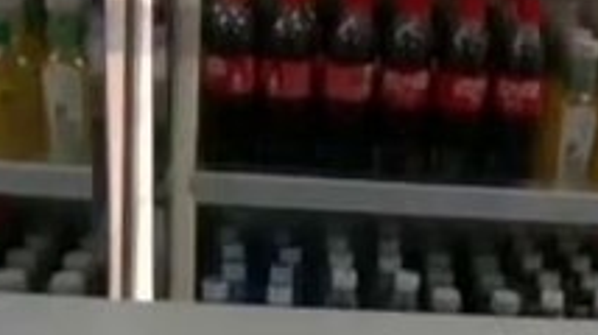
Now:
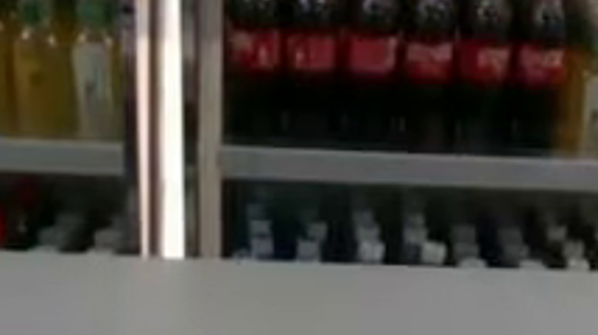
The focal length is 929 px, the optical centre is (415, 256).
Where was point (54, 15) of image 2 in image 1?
[24, 35]
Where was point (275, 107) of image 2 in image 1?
[249, 132]
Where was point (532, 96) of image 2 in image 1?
[509, 126]
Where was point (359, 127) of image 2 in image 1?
[333, 153]
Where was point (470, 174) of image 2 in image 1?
[445, 203]
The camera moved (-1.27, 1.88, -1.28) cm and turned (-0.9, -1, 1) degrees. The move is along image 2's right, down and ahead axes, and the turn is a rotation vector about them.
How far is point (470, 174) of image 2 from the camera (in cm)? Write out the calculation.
In image 1: (445, 203)
Lens distortion: small
Without the rotation = (445, 203) rotated by (0.9, 1, -1) degrees = (460, 188)
Shift in y = 188 − 174 = 14 px
Pixels from centre = 188 − 256 = -68 px
Depth = (focal length × move down − pixels from centre × move ahead) / shift = (929 × 1.88 − (-68) × (-1.28)) / 14 = (1746.52 − 87.04) / 14 = 1659.48 / 14 = 118.5 cm
